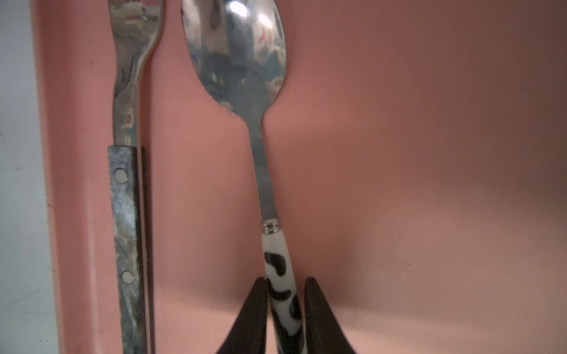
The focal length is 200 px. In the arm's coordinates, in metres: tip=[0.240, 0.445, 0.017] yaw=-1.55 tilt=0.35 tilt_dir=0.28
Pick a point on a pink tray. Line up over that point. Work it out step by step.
Pink tray: at (416, 127)
Spot straight below the gripper: (285, 288)
Gap right in the image ≈ 0.053 m
Gap up in the image ≈ 0.071 m
Image right, in the arm's axes = (cos(yaw), sin(yaw)) = (cos(-1.55), sin(-1.55)) = (0.021, -1.000)
Image up, in the arm's axes = (-sin(yaw), cos(yaw)) = (1.000, 0.021)
Move = gap right * image right + gap up * image up = 0.053 * (0.021, -1.000) + 0.071 * (1.000, 0.021) = (0.072, -0.052) m
New position = tip + move = (0.240, 0.445) + (0.072, -0.052) = (0.312, 0.393) m
Distance to move = sqrt(0.072^2 + (-0.052)^2) = 0.089 m
Lined up before the move (within 0.02 m)? 0.089 >= 0.02, so no
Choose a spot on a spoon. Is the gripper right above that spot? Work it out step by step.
Spoon: at (235, 38)
Spot straight below the gripper: (285, 288)
Gap right in the image ≈ -0.021 m
Gap up in the image ≈ 0.103 m
Image right, in the arm's axes = (cos(yaw), sin(yaw)) = (cos(-1.55), sin(-1.55)) = (0.021, -1.000)
Image up, in the arm's axes = (-sin(yaw), cos(yaw)) = (1.000, 0.021)
Move = gap right * image right + gap up * image up = -0.021 * (0.021, -1.000) + 0.103 * (1.000, 0.021) = (0.103, 0.023) m
New position = tip + move = (0.240, 0.445) + (0.103, 0.023) = (0.343, 0.468) m
Distance to move = sqrt(0.103^2 + 0.023^2) = 0.106 m
Lined up (within 0.02 m)? 0.106 >= 0.02, so no
